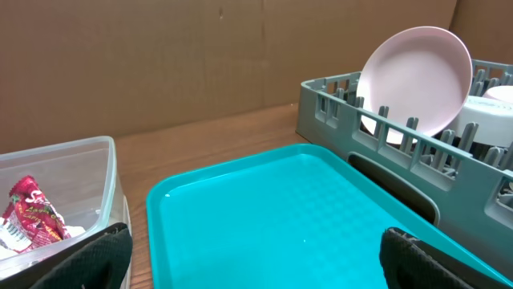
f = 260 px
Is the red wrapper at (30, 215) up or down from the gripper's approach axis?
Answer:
Down
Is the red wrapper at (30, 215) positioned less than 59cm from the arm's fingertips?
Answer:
Yep
